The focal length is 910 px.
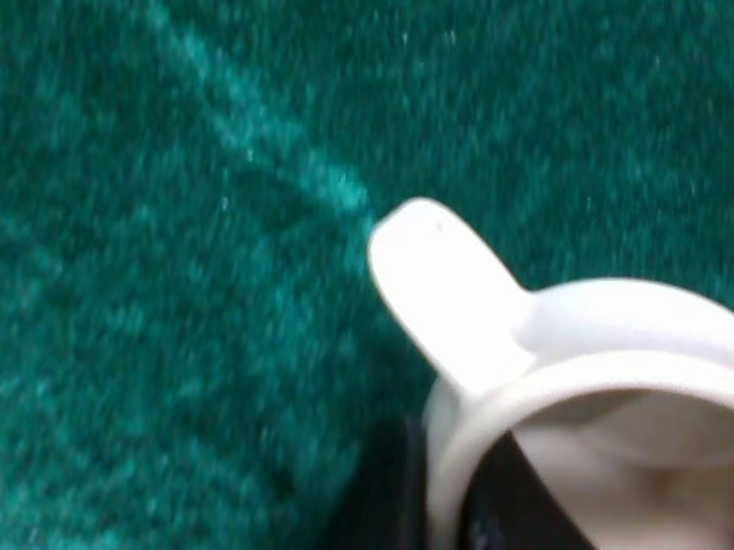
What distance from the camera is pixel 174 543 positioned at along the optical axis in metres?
0.203

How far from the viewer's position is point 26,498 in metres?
0.199

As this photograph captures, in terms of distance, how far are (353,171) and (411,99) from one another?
0.73 inches

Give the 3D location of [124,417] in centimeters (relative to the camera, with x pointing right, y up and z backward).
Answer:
(-5.0, -3.0, -19.5)

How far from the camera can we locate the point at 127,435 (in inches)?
7.73

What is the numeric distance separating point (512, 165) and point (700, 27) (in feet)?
0.152

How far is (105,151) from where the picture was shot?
181mm

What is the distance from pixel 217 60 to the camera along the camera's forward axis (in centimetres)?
17.8

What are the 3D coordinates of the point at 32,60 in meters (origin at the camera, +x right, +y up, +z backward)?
(-0.063, 0.041, -0.176)

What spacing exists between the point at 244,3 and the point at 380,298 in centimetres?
6.5

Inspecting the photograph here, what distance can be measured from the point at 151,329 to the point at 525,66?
0.093 meters

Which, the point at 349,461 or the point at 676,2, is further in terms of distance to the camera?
the point at 349,461

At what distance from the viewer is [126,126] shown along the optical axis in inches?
7.10

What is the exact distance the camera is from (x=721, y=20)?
180 millimetres

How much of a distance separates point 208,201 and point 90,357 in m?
0.041

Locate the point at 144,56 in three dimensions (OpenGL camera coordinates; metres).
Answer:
(-0.043, 0.042, -0.177)

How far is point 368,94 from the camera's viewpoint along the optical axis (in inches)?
7.12

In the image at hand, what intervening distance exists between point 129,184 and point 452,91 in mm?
67

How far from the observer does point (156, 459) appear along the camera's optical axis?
7.79 inches
